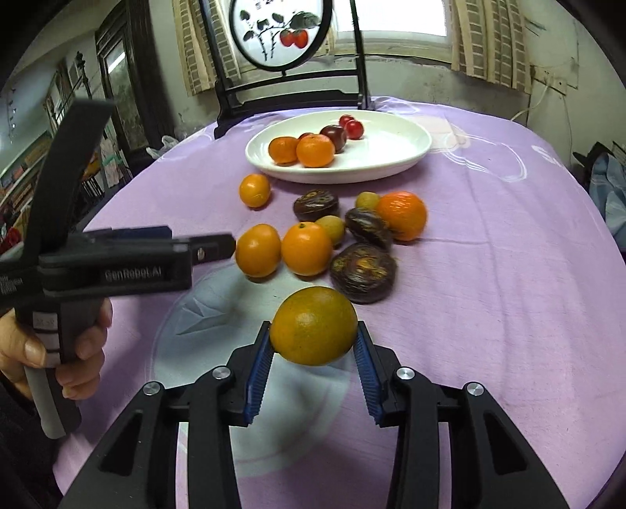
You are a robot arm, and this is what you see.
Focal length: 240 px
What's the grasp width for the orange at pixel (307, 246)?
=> It's about 3.6 cm across.
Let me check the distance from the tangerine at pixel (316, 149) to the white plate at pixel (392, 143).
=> That's roughly 12.9 cm.
